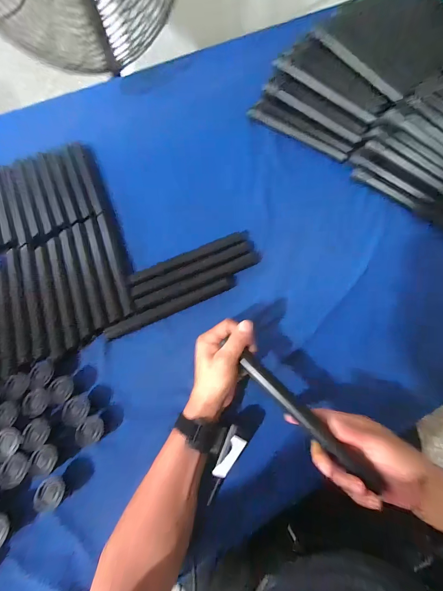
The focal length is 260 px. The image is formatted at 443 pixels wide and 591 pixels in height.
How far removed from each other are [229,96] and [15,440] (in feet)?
2.52

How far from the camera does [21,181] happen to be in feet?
1.87

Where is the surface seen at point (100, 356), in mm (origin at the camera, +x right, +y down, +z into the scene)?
(-194, 98, 419)

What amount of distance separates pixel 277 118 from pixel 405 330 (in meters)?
0.52

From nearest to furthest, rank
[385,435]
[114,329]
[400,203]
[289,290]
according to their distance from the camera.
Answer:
[385,435] < [114,329] < [289,290] < [400,203]

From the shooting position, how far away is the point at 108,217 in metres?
0.52

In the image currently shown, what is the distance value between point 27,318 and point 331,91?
29.52 inches

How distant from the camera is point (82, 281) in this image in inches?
18.31

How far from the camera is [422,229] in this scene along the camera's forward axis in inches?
19.96

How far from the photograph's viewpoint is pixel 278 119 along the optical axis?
1.974 ft

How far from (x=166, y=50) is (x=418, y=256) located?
1.13 m

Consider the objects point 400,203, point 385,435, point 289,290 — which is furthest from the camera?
point 400,203

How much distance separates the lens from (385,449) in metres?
0.29

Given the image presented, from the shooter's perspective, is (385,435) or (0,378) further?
(0,378)

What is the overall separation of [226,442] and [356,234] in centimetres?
43.3

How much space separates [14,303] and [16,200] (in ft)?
0.80

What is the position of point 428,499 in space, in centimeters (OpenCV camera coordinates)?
(22.8, 22.4, 28.7)

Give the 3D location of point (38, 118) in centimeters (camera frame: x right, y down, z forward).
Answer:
(-50.7, -49.0, 72.4)

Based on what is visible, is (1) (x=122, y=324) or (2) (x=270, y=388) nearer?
(2) (x=270, y=388)

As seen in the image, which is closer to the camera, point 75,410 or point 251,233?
point 75,410

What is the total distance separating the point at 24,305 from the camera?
1.468 feet

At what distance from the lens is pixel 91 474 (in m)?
0.36

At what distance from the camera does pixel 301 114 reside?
0.59m
